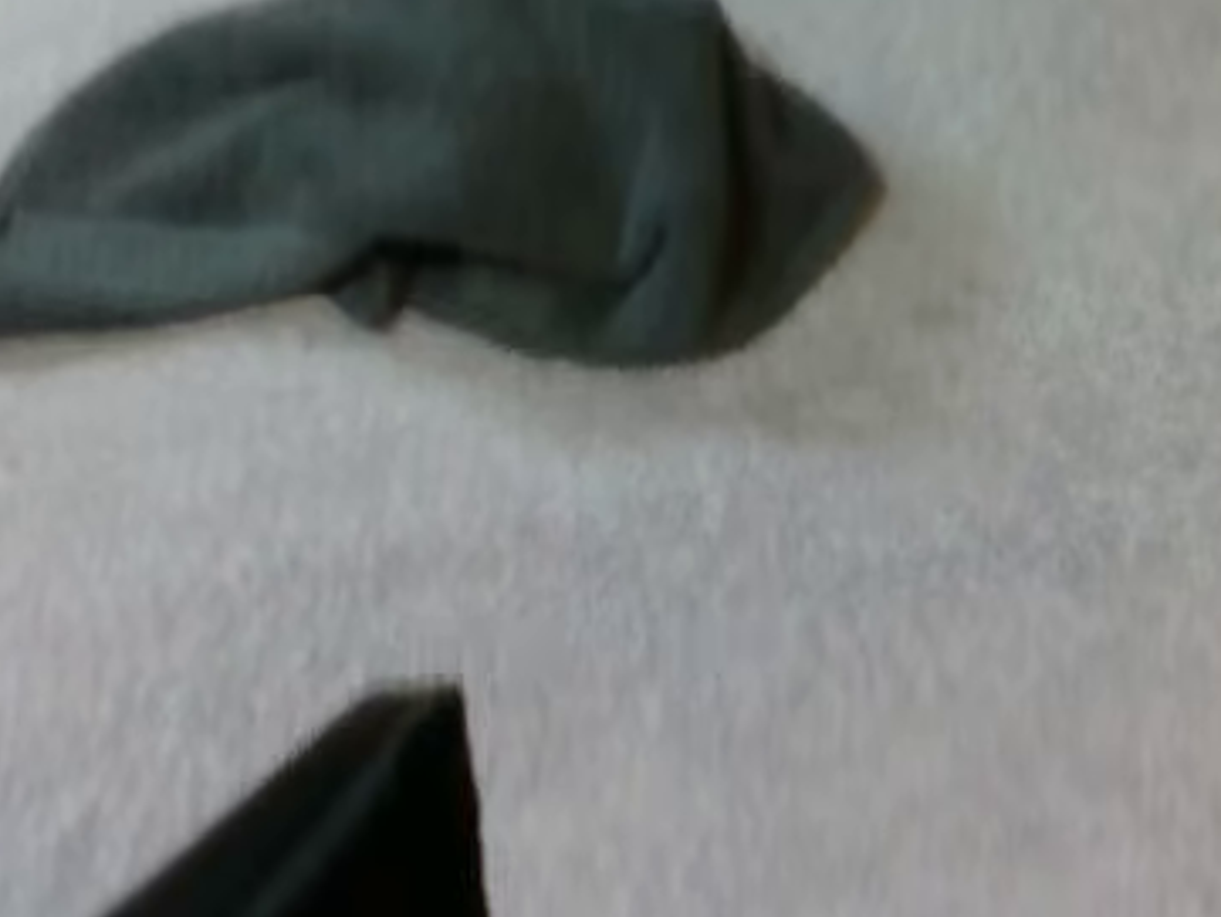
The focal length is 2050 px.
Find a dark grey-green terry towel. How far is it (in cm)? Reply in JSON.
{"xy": [488, 130], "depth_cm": 51.4}
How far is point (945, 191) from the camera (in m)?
0.549
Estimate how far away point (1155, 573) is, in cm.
47.7
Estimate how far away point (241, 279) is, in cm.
53.6
